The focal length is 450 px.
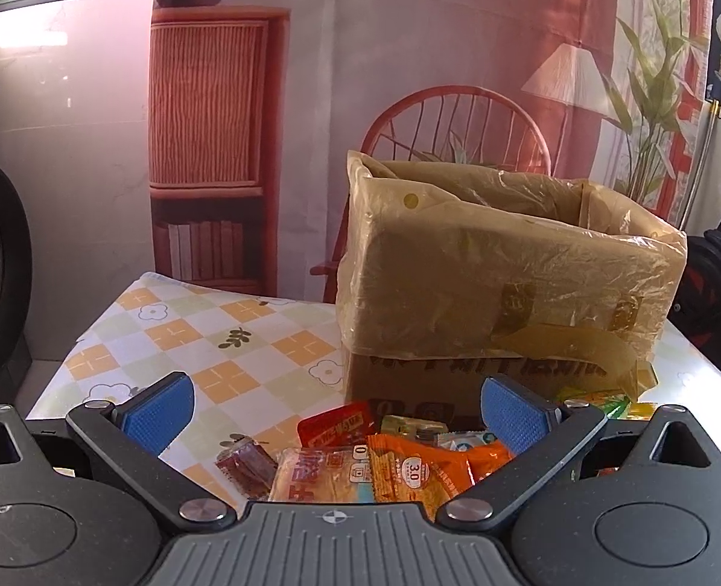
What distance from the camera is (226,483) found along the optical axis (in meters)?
0.334

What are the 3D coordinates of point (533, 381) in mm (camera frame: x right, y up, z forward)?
(152, -79, 372)

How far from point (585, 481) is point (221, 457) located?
1.140 feet

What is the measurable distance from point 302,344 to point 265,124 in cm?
34.5

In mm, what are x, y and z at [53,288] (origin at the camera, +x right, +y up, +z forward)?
(-807, 4, 993)

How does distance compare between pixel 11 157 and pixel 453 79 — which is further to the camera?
pixel 11 157

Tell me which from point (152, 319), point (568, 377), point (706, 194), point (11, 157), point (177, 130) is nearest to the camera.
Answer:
point (568, 377)

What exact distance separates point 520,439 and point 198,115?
645mm

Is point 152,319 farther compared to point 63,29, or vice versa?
point 63,29

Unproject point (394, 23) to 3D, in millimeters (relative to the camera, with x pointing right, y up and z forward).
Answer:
(58, 421, 618)

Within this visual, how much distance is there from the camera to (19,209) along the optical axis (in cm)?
77.5

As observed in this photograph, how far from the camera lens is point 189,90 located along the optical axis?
0.586 meters

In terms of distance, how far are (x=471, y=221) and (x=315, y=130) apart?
0.447m

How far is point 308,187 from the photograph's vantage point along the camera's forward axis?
0.714m

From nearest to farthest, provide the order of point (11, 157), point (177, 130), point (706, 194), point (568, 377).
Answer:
point (568, 377)
point (177, 130)
point (11, 157)
point (706, 194)

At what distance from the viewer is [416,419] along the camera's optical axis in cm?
38.8

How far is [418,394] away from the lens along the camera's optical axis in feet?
1.229

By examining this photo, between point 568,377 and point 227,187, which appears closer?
point 568,377

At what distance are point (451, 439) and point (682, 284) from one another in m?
1.285

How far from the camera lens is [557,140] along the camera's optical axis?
78.8cm

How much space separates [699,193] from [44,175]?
82.58 inches

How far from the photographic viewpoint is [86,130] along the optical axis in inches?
33.08

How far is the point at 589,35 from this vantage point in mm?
691
